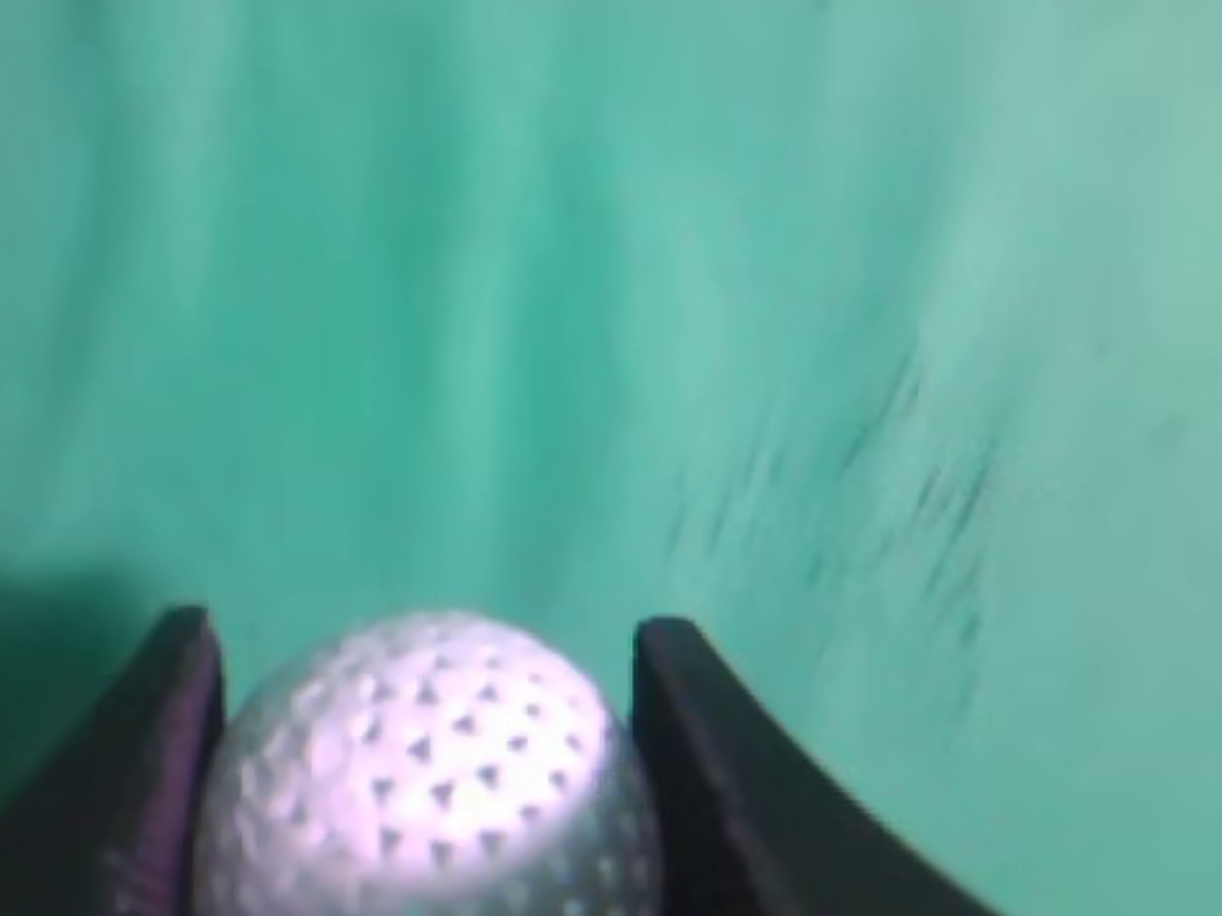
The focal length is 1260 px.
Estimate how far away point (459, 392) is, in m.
0.226
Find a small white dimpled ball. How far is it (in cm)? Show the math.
Pixel: (428, 829)
Edge pixels: (201, 807), (652, 807)
Size in the image = 652 - 201 = 451 px
Physical size ≈ 3.5 cm
Depth = focal length * physical size / size in the image = 1260 * 3.5 / 451 = 9.8 cm
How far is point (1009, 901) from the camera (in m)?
0.234
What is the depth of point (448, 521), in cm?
22.9
